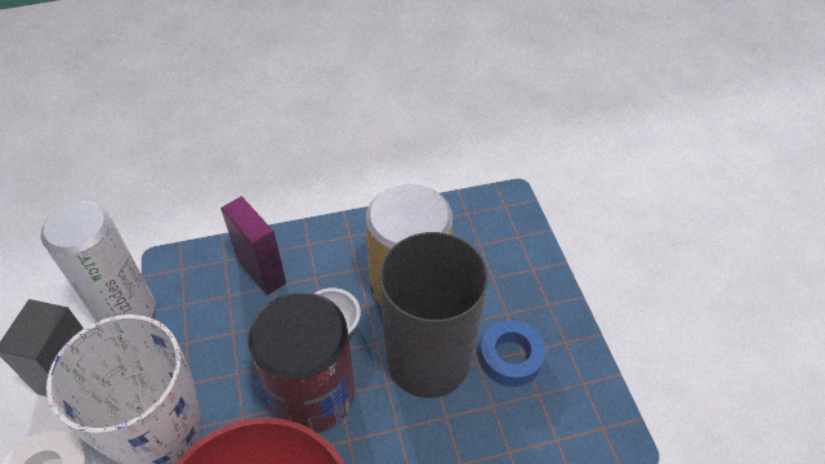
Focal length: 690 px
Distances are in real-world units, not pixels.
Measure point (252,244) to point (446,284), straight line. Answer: about 17cm
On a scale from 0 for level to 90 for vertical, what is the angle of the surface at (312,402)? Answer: about 90°
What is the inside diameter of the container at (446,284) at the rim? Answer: about 8cm
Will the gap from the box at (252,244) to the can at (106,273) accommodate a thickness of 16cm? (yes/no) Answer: no
